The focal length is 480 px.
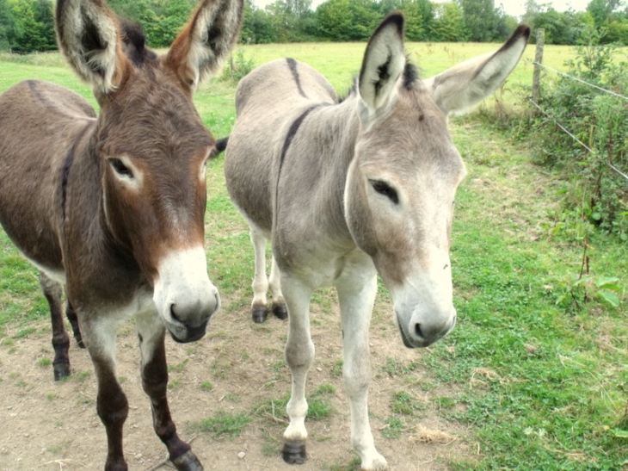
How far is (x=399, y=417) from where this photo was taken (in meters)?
3.42

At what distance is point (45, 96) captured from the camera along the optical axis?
386cm

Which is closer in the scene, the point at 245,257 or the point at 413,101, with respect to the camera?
the point at 413,101

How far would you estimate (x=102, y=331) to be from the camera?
102 inches

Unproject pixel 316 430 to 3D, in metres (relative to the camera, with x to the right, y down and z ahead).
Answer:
(0.02, 1.36, 3.35)

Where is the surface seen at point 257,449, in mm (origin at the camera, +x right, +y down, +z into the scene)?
(-378, 1435, 3211)

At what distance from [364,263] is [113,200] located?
143 centimetres

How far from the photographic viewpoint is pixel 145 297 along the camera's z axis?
102 inches

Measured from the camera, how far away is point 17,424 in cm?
337

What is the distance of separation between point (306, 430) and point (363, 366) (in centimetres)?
66

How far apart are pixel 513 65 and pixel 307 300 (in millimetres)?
1746

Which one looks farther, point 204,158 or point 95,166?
point 95,166

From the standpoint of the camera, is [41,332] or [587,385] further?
[41,332]

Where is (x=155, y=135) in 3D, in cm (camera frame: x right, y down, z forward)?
(-62, -39, 186)

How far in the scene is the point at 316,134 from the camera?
283 centimetres

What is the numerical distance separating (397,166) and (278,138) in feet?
5.30

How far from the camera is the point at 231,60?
55.0 ft

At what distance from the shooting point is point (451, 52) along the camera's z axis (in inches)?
709

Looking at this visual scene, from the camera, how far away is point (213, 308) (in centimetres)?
186

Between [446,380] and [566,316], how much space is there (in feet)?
4.63

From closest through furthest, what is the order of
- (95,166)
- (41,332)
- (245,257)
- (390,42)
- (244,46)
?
1. (390,42)
2. (95,166)
3. (41,332)
4. (245,257)
5. (244,46)

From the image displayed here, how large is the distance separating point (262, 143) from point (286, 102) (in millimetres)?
718

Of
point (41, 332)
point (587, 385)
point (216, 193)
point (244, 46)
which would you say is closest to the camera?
point (587, 385)
